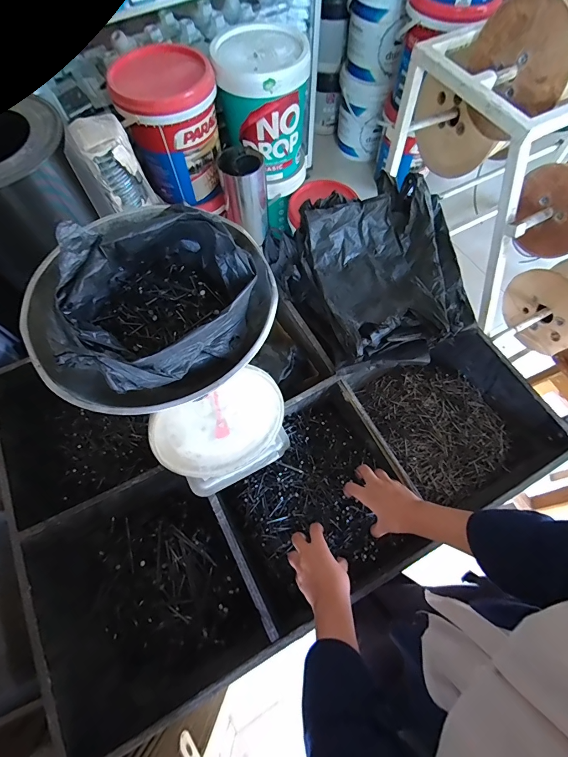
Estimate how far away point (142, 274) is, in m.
0.29
